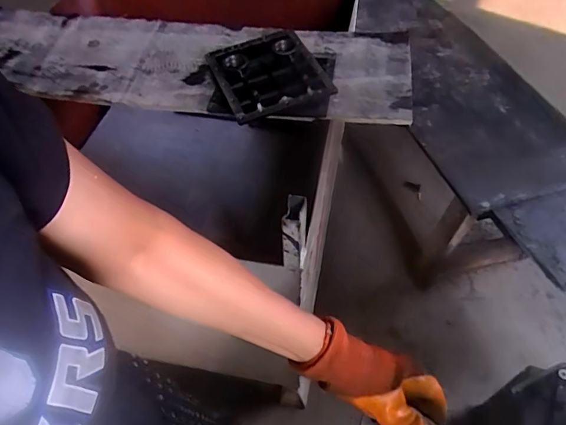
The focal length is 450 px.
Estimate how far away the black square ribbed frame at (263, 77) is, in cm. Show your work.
Opposite edges: (220, 90), (316, 59)
Physical span ≈ 21.1 cm
Apparent span = √((316 − 220)² + (90 − 59)²) = 101 px
Depth = focal length × physical span ÷ apparent span = 450 × 21.1 ÷ 101 = 94.0 cm
